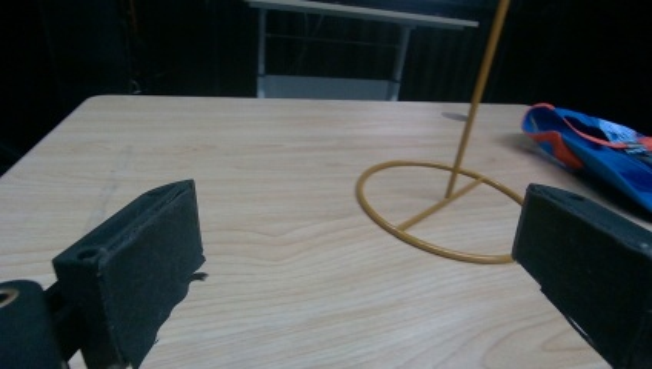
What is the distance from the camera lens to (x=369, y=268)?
0.21m

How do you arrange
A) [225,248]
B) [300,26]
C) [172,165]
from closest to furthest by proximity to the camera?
[225,248], [172,165], [300,26]

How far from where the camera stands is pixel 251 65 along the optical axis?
1.66 metres

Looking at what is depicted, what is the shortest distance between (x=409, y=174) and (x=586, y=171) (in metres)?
0.21

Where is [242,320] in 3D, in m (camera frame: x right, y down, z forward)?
(-0.043, 0.069, 0.170)

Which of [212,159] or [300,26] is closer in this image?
[212,159]

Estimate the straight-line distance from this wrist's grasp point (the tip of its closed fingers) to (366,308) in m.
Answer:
0.10

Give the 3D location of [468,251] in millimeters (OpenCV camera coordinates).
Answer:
(102, 48, 240)

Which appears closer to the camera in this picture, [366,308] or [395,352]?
[395,352]

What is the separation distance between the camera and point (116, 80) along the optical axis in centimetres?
122.0

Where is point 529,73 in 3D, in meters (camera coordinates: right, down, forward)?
(0.856, -0.471, 1.392)

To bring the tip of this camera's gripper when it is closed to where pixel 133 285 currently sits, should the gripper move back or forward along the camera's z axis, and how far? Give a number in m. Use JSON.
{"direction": "back", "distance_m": 0.050}

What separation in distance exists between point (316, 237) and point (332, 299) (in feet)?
0.19

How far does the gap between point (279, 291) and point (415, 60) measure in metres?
2.39

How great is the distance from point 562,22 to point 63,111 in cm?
187.9

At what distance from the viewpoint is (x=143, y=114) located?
1.390 ft

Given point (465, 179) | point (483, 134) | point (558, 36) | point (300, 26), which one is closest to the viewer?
point (465, 179)

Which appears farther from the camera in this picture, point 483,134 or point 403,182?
point 483,134

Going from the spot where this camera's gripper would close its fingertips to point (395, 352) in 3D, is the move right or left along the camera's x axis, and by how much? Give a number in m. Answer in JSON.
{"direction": "right", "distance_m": 0.025}

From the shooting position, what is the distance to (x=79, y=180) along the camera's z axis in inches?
10.68

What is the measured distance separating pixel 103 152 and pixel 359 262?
0.27 meters

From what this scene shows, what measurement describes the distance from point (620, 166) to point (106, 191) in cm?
48.4

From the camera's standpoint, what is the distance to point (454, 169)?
0.28 metres

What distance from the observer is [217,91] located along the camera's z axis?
1594 millimetres

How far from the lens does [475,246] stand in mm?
246

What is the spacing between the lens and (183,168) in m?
0.31

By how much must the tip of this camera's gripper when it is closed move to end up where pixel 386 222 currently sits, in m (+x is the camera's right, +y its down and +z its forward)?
(0.037, 0.021, 0.142)
